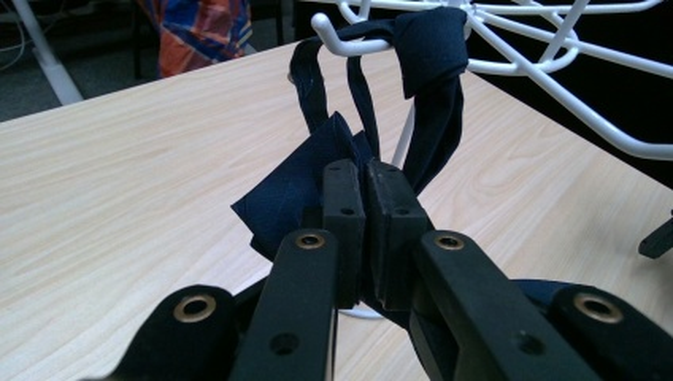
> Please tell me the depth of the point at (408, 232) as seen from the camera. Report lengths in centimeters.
The depth is 8.1 centimeters.
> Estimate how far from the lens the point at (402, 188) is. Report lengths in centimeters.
Depth: 9.4 centimeters.
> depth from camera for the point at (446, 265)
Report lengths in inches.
Looks like 2.6 inches.
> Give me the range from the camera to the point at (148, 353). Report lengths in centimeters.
It's about 5.1 centimeters away.
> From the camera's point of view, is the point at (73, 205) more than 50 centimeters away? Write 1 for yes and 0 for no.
0
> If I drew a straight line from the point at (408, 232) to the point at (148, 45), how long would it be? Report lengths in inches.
It's about 73.6 inches.
